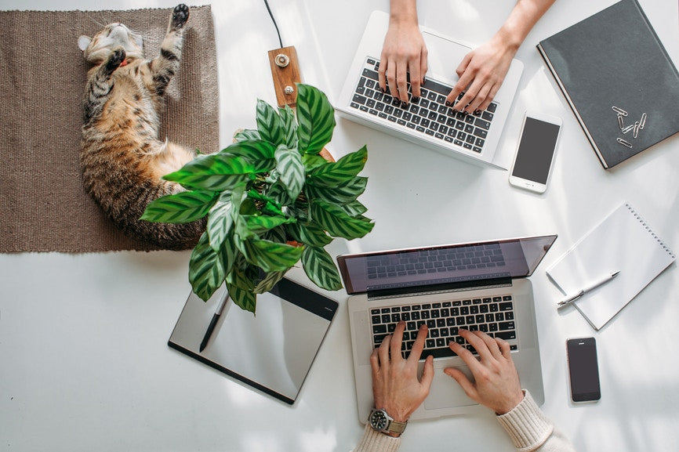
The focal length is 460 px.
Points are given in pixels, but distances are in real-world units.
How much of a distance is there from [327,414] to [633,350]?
0.72 metres

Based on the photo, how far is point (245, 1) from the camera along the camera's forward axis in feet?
3.68

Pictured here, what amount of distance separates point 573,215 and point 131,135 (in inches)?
42.2

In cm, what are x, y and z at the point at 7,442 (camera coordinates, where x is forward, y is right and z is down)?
(108, -77, 50)

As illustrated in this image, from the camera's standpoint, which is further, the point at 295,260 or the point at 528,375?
the point at 528,375

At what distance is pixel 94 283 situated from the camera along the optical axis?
3.62ft

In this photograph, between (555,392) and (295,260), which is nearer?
(295,260)

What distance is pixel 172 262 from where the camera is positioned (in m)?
1.10

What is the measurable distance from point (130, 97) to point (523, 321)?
3.55 feet

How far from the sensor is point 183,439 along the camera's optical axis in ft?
3.52

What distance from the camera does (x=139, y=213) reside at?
105 cm

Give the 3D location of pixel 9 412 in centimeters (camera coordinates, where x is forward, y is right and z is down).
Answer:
(108, -77, 44)

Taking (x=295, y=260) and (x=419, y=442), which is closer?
(x=295, y=260)

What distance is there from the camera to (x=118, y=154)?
1.10m

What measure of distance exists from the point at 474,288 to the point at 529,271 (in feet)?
0.42

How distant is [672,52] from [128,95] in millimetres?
1305

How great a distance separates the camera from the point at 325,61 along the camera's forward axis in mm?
1104

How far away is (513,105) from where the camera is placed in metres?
1.09

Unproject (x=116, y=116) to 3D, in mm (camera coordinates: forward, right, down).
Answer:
(1122, -542, -266)

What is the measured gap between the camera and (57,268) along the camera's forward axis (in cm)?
111

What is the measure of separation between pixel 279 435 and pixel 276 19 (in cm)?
98
